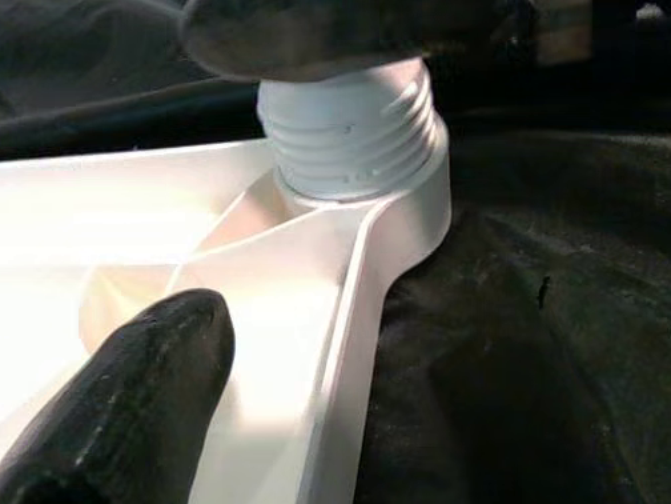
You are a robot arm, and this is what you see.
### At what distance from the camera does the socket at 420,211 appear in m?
roughly 0.156 m

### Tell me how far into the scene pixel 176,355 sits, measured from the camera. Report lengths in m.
roughly 0.078 m

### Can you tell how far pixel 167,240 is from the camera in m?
roughly 0.189 m

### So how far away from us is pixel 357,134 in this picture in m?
roughly 0.135 m

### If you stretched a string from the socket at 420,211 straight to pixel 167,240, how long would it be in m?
roughly 0.090 m

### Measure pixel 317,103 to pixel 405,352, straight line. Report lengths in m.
roughly 0.072 m

